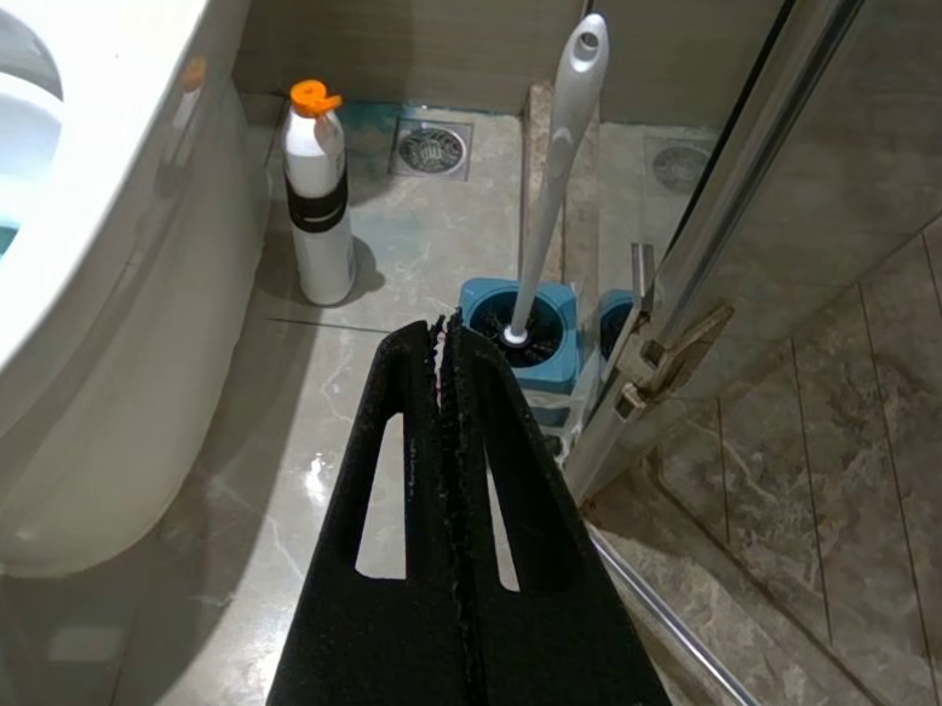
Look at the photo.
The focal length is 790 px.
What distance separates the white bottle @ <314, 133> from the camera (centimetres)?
68.1
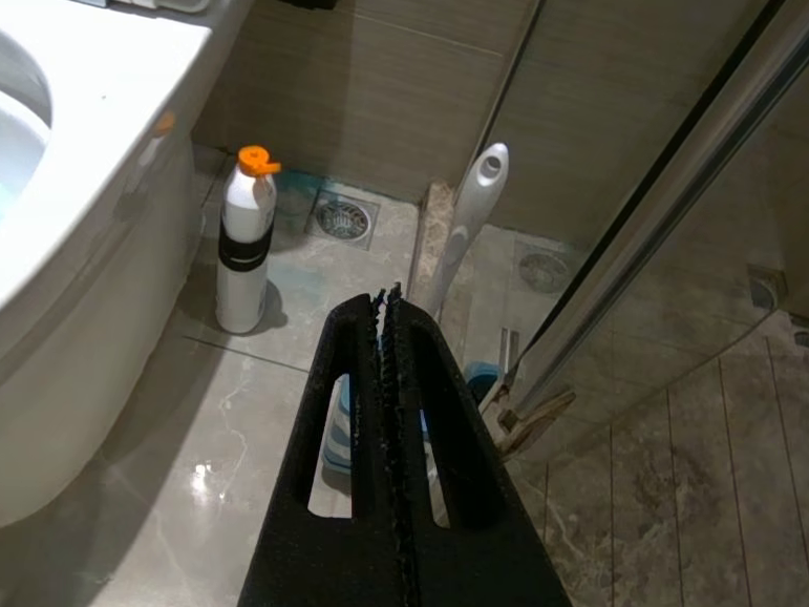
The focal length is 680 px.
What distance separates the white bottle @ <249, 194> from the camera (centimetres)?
70.4
